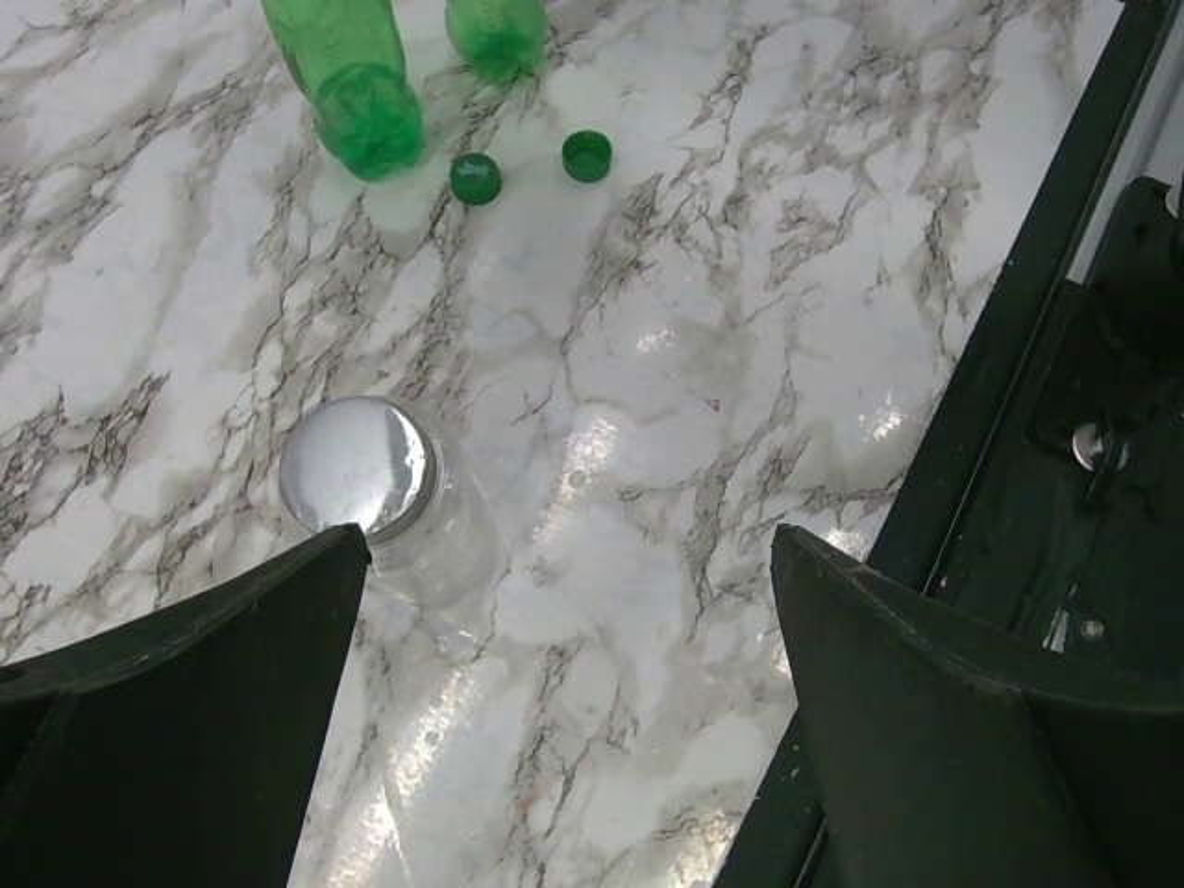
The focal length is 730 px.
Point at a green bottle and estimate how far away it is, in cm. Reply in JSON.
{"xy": [339, 45], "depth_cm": 34.5}
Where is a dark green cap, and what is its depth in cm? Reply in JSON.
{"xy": [474, 176], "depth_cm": 42.3}
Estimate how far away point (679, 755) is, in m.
0.342
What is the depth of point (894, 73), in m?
0.473
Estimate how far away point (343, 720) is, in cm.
34.3
